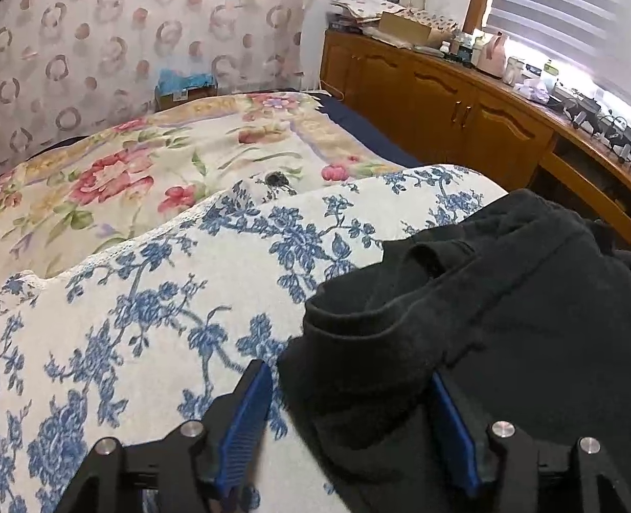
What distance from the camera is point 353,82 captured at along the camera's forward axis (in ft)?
5.351

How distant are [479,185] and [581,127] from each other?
1.145m

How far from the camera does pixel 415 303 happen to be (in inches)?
4.30

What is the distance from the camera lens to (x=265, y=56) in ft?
5.153

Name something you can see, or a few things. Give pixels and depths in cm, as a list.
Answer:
- bed (96,186): 68.0 cm
- blue-flowered cloth (148,313): 14.2 cm

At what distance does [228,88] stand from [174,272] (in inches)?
71.66

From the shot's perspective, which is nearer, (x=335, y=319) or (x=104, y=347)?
(x=335, y=319)

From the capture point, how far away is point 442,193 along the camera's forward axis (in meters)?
0.238

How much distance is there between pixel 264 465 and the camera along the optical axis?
100mm

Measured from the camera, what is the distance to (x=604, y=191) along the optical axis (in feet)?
2.326

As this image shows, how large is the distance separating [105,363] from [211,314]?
62 millimetres

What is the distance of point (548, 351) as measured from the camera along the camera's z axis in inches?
4.11

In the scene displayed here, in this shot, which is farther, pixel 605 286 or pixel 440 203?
pixel 440 203

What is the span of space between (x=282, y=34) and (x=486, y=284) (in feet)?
6.402

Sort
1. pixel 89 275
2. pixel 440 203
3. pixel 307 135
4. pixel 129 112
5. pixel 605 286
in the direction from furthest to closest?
pixel 129 112
pixel 307 135
pixel 440 203
pixel 89 275
pixel 605 286

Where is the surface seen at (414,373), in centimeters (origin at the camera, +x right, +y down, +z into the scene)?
(3.3, 3.9, 9.7)

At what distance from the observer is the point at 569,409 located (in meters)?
0.085

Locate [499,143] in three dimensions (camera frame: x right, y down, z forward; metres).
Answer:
(0.689, -0.453, 1.002)
